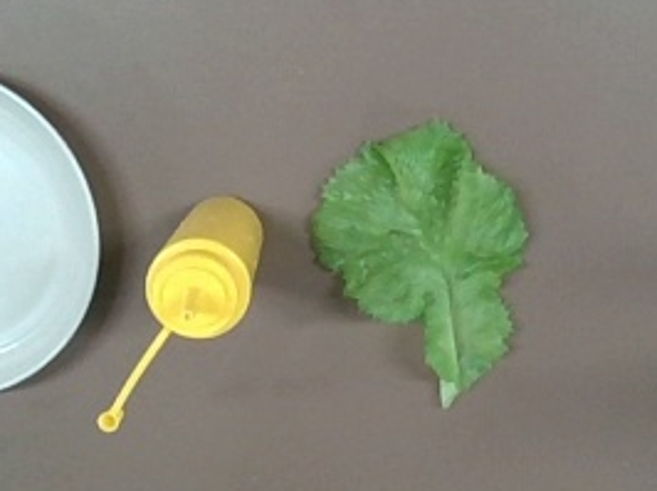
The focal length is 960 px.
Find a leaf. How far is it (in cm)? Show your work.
Pixel: (418, 228)
Endpoints: (357, 159), (510, 336)
Size in the image = √((510 − 357)² + (336 − 159)²) = 234 px
Actual size ≈ 13.7 cm
Distance = focal length × actual size / size in the image = 960 × 13.7 / 234 = 56.2 cm
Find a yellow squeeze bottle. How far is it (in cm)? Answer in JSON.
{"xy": [203, 270], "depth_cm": 43.1}
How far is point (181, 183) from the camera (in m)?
0.567
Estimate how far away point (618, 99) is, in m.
0.560
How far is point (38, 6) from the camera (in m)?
0.542
